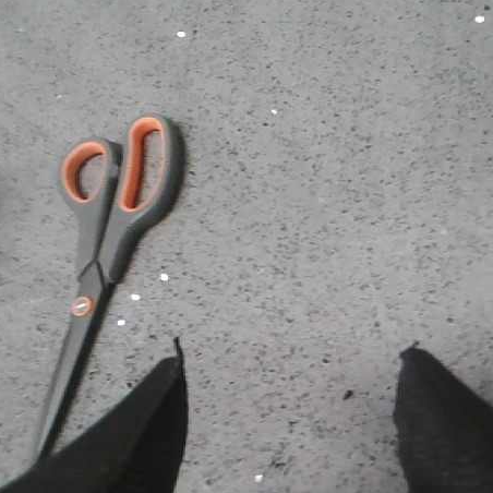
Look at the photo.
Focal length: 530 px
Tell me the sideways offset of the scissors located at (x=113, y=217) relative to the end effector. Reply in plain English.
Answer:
The side offset from the fingertips to the scissors located at (x=113, y=217) works out to 97 millimetres left.
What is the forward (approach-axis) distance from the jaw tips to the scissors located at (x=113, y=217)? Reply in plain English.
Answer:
Along the tool axis, the scissors located at (x=113, y=217) sits beyond the tool tip by 180 millimetres.
